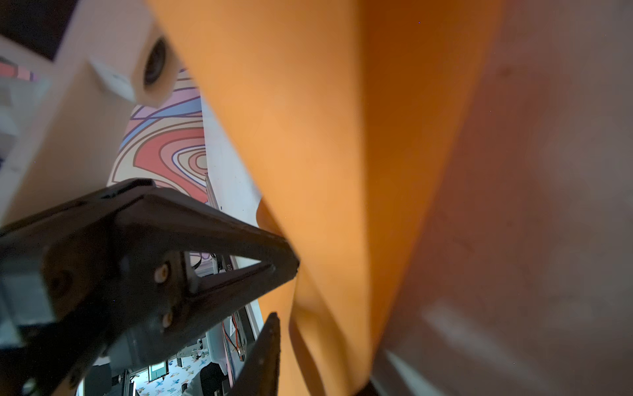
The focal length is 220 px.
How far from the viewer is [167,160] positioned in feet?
1.69

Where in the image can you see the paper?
[308,137]

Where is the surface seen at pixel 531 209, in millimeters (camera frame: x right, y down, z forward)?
(38, 2, 37)

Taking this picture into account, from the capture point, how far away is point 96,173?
0.10 meters

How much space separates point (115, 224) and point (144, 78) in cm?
5.1

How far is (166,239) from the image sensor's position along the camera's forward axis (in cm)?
9.2

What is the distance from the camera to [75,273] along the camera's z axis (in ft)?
0.23

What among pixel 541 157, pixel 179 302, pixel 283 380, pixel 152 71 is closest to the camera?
pixel 541 157

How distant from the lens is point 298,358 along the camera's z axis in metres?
0.11

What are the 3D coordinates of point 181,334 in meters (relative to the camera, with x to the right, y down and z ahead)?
(-0.058, 0.060, 0.103)

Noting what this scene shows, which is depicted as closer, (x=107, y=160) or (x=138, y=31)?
(x=138, y=31)

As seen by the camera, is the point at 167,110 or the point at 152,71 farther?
the point at 167,110

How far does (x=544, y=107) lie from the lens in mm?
35

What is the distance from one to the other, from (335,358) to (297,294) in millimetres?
43

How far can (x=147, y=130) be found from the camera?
0.47 metres

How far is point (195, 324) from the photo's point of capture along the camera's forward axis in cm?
10.6

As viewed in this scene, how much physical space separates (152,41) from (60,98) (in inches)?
1.30
